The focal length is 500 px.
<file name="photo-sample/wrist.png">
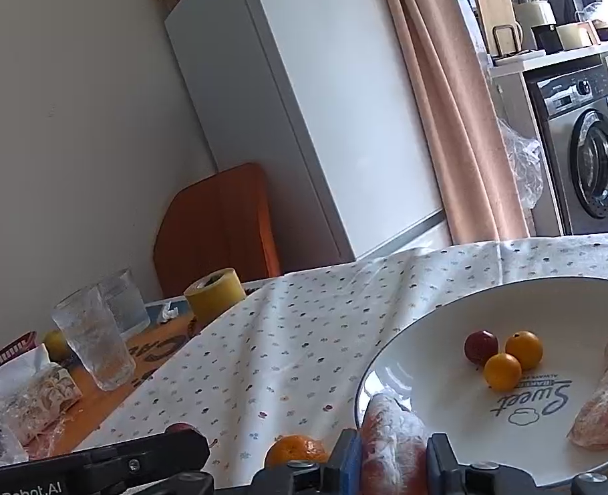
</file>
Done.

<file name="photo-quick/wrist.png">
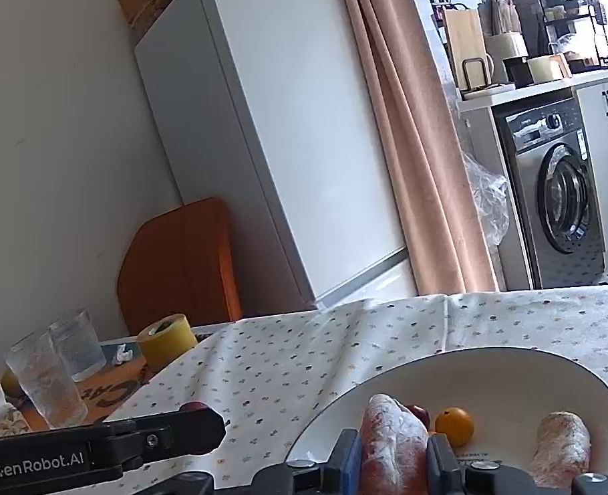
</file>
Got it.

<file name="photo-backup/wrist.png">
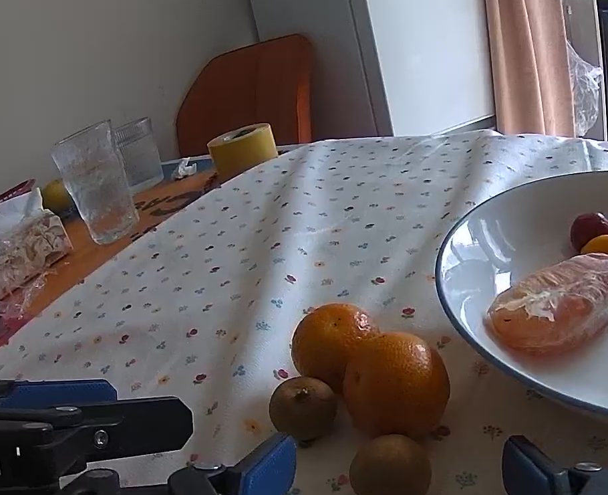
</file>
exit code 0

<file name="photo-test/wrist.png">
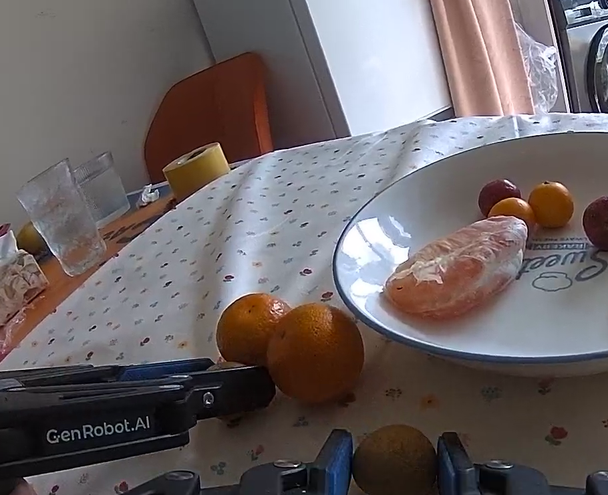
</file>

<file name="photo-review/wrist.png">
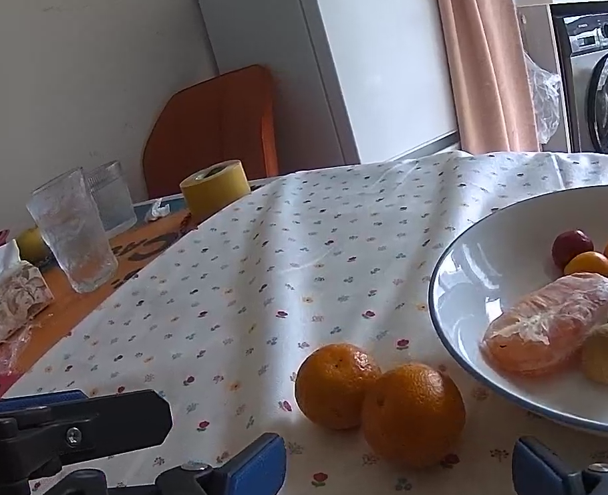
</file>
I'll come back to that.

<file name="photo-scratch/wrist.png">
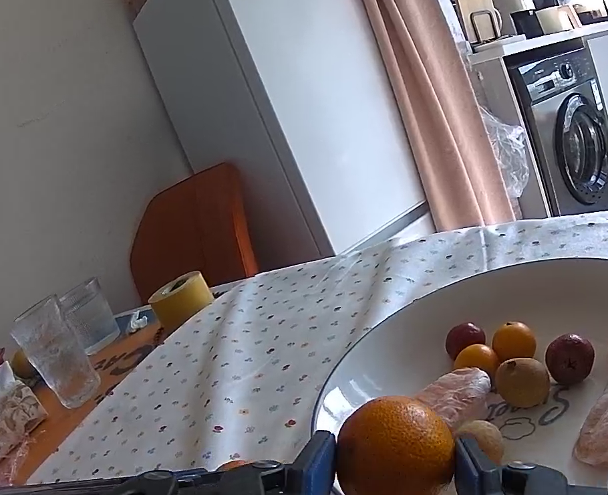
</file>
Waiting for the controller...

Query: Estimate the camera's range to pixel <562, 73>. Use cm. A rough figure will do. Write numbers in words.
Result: One hundred sixty-two centimetres.
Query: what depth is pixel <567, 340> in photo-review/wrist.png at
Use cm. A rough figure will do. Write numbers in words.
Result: Nineteen centimetres.
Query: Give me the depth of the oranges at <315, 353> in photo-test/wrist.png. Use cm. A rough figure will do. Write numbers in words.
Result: Nineteen centimetres.
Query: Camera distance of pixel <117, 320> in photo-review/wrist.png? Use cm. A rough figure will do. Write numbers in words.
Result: Forty-one centimetres.
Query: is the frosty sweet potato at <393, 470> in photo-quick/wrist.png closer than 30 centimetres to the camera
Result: Yes.
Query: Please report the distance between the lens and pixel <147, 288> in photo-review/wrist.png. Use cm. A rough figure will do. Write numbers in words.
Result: Forty-five centimetres.
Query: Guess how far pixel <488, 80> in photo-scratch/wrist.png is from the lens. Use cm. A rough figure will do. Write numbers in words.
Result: One hundred forty-nine centimetres.
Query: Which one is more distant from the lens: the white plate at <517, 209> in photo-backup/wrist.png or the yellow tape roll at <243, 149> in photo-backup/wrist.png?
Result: The yellow tape roll.
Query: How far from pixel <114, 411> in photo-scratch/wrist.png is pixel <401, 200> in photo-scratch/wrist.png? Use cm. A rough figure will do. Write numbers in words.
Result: Ninety-four centimetres.
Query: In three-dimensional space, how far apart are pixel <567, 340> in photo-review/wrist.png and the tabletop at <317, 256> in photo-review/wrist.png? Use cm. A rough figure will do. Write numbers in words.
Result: Twenty-four centimetres.
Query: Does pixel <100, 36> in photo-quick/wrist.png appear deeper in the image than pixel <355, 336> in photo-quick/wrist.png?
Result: Yes.
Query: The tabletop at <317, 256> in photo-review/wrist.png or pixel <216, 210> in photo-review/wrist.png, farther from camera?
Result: Pixel <216, 210> in photo-review/wrist.png.
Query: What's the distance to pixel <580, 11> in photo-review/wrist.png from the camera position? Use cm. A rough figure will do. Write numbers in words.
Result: One hundred forty-one centimetres.
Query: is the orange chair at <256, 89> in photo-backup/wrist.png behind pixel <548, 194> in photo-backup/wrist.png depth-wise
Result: Yes.
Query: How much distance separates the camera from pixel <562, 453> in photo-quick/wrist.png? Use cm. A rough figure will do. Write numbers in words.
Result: Twenty-two centimetres.
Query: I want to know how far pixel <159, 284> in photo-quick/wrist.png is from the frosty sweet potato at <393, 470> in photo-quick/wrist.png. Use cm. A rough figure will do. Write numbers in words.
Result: One hundred thirty-five centimetres.
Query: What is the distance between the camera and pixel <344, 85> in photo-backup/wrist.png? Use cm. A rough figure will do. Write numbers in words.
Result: One hundred eleven centimetres.
